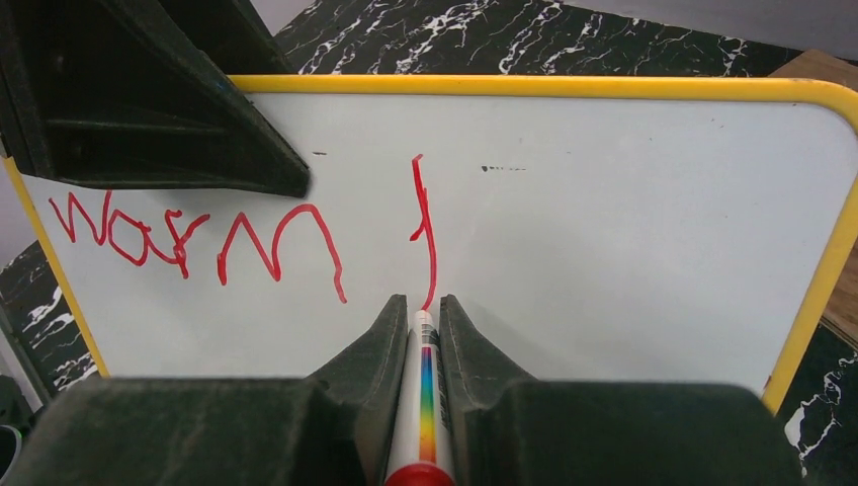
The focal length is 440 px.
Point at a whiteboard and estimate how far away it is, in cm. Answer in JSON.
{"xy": [632, 215], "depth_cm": 14.3}
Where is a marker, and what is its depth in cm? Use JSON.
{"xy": [421, 455], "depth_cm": 7.5}
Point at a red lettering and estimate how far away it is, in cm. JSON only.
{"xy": [272, 262], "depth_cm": 19.2}
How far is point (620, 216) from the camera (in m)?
0.14
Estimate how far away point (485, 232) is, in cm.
16.0
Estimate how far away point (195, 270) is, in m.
0.21
